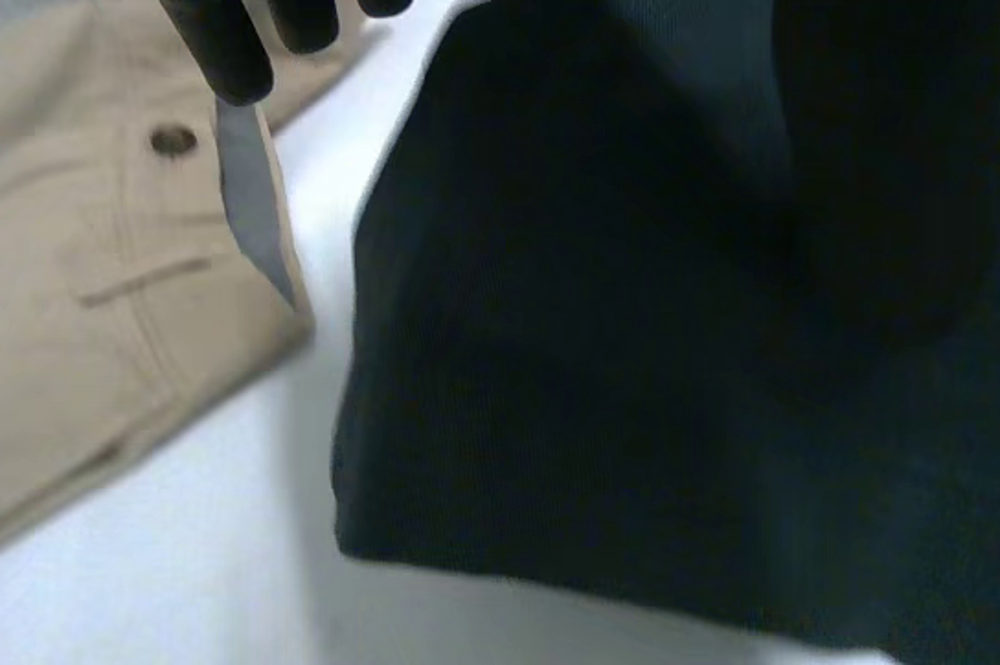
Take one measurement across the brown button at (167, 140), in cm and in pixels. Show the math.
Real span ≈ 1.8 cm
Opposite edges: (151, 140), (197, 140)
Span in pixels = 197 − 151 = 46 px
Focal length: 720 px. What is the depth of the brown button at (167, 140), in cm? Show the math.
Depth = focal length × real span ÷ span in pixels = 720 × 1.8 ÷ 46 = 28.2 cm
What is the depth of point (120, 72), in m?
0.312
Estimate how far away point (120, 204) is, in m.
0.279
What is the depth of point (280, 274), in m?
0.253
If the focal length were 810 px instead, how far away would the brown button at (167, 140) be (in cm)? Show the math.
Depth = focal length × real span ÷ span in pixels = 810 × 1.8 ÷ 46 = 31.7 cm
